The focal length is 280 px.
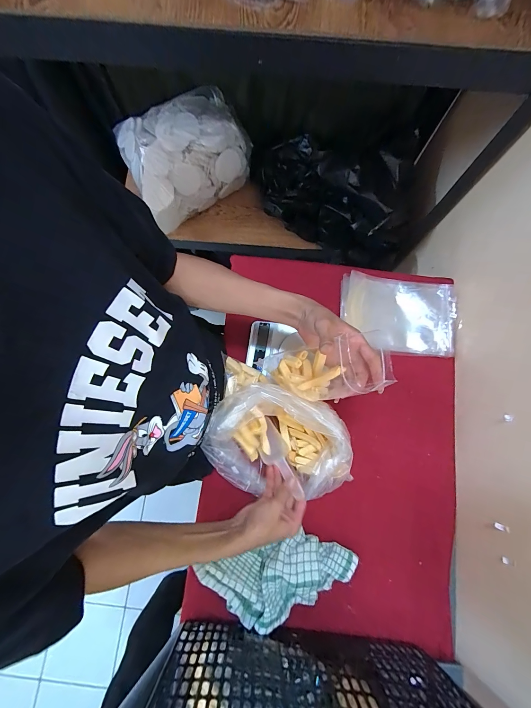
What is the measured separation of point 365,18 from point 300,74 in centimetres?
10.2

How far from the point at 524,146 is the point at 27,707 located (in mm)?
2430

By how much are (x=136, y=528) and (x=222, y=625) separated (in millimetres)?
250

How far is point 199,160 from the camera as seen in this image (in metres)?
0.73

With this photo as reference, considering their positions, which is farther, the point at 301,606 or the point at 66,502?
the point at 301,606

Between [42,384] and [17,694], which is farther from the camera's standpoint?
[17,694]

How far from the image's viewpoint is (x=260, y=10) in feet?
1.27

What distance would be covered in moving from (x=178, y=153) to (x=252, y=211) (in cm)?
26.9

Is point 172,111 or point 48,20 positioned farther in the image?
point 172,111

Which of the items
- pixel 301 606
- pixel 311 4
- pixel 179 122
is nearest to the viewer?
pixel 311 4

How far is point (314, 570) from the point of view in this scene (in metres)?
0.49

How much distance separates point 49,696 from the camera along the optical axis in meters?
1.18

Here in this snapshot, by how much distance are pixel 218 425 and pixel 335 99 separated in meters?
0.57

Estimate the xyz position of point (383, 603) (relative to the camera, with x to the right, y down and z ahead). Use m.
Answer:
(0.215, 0.456, 0.516)

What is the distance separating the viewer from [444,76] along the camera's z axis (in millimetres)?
415

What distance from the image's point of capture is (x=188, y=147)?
71.2 centimetres

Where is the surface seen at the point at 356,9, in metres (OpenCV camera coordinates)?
(0.131, -0.495, 0.405)

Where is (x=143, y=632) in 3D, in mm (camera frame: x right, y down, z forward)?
(-439, 1004, 1016)

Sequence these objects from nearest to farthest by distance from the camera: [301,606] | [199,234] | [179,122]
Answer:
[301,606] < [179,122] < [199,234]

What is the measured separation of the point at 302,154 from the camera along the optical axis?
0.81m

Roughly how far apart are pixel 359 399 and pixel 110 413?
51.1 centimetres

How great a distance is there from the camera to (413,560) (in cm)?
54.5

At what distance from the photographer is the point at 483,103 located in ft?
1.99
